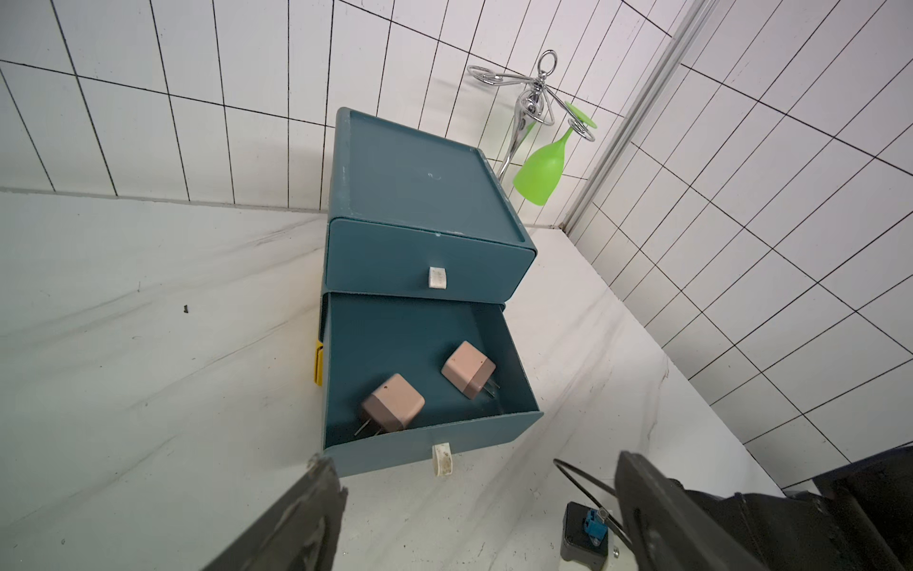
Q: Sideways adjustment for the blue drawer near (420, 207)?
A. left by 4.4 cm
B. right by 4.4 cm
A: A.
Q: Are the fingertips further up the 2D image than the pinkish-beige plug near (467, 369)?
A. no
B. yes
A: A.
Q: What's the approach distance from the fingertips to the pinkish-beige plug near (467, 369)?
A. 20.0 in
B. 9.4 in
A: B.
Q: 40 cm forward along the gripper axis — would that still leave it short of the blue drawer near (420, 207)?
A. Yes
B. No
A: B.
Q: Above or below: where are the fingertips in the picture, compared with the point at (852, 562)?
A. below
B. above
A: B.
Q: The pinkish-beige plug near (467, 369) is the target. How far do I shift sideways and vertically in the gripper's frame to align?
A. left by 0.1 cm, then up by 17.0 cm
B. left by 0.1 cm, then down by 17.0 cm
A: B.
